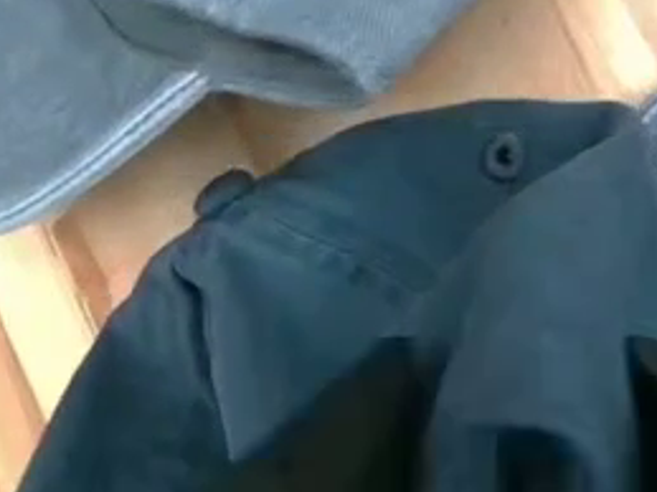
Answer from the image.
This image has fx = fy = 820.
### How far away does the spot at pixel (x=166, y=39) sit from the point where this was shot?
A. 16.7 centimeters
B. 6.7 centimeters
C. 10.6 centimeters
A. 16.7 centimeters

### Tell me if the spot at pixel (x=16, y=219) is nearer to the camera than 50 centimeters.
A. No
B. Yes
B. Yes

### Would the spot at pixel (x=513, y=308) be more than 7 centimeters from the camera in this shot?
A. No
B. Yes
B. Yes

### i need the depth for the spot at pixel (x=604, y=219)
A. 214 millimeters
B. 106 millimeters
B. 106 millimeters

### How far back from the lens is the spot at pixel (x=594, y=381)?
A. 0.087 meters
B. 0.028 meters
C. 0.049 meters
A. 0.087 meters

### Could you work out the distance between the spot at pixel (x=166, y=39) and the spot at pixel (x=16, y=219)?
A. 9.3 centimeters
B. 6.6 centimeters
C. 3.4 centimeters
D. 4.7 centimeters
B. 6.6 centimeters

